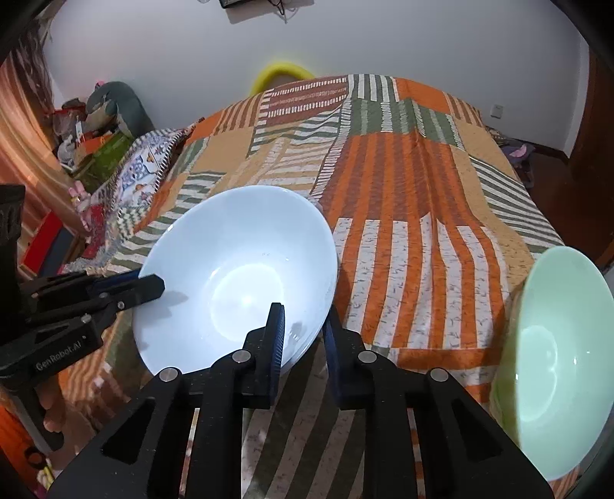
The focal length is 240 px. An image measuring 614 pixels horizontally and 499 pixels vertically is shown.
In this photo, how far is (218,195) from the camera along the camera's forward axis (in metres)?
0.174

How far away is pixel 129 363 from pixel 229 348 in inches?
6.12

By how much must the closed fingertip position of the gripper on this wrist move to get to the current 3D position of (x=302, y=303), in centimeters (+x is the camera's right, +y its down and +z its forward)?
(0.0, -0.6, 1.7)

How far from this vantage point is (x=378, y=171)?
24.8 centimetres

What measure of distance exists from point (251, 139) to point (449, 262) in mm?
444

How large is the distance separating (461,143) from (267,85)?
1.110 metres

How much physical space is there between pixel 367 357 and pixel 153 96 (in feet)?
5.476

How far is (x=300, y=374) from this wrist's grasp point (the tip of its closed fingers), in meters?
0.036

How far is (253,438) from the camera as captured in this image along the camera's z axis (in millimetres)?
113

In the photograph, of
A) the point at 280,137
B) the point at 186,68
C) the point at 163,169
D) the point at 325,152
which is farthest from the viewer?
the point at 186,68

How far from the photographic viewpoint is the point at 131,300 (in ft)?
0.408

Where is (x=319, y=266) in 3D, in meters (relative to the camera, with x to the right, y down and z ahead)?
(0.011, 0.007, 0.136)

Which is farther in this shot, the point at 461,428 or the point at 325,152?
the point at 325,152

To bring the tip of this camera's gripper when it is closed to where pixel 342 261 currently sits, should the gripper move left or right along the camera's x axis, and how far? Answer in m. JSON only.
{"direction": "right", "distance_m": 0.030}

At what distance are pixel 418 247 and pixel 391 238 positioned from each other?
0.076 feet

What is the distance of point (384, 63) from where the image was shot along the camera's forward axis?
0.845 meters

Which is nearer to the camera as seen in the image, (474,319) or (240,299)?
(474,319)

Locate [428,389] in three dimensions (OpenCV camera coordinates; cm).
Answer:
(4.1, 4.3, 5.9)

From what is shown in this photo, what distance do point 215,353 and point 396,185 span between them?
22.6 cm

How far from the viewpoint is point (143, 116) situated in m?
1.054

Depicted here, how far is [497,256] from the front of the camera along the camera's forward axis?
13.6cm

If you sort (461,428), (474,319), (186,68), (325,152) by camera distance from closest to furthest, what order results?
1. (461,428)
2. (474,319)
3. (325,152)
4. (186,68)

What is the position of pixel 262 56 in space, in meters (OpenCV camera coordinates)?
(-0.191, -1.001, 0.874)

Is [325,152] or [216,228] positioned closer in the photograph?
[216,228]

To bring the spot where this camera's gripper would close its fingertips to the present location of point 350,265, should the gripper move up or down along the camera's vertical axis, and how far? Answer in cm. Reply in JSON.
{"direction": "up", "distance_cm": 2.9}

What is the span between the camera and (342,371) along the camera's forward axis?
7.3 cm

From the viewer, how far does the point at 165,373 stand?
0.063 m
